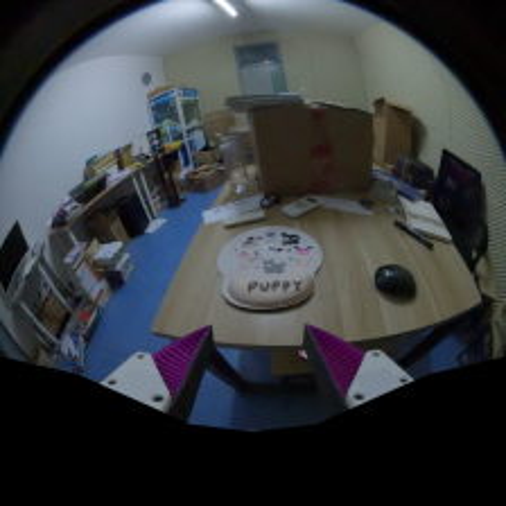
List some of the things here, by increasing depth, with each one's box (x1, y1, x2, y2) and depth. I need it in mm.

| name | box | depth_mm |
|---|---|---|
| black computer mouse | [375, 264, 416, 298] | 295 |
| black pen | [395, 221, 434, 248] | 391 |
| cardboard box | [248, 104, 373, 197] | 547 |
| white calculator | [282, 197, 319, 217] | 569 |
| white paper sheet | [312, 194, 373, 217] | 599 |
| white paper sheet | [203, 194, 262, 224] | 628 |
| clear plastic bottle | [219, 136, 248, 194] | 645 |
| cardboard box | [86, 210, 129, 246] | 1650 |
| cardboard box | [113, 145, 136, 169] | 1872 |
| cardboard box | [187, 167, 226, 192] | 2654 |
| cardboard box | [203, 108, 235, 147] | 2730 |
| cardboard box | [194, 151, 215, 165] | 2984 |

